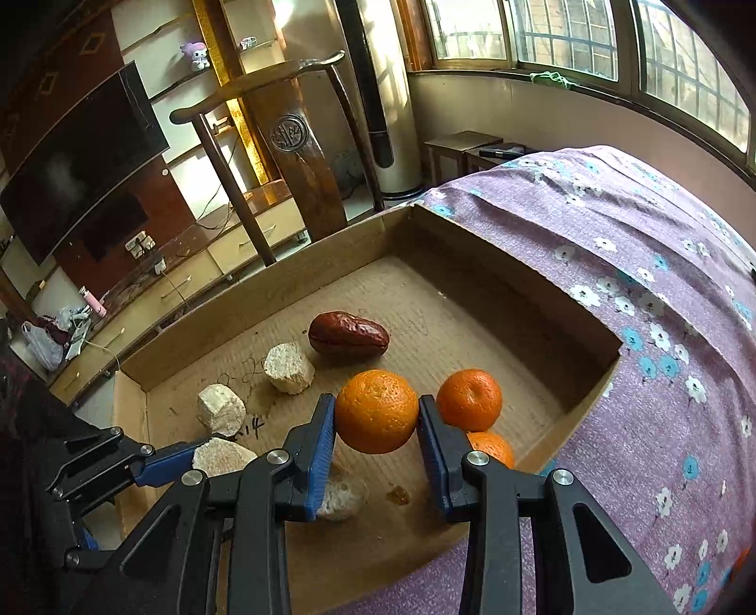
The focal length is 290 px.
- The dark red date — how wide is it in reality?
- 2.6 cm
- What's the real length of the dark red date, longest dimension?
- 5.0 cm
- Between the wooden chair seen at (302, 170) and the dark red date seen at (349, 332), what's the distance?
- 62.2 cm
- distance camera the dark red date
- 16.7 cm
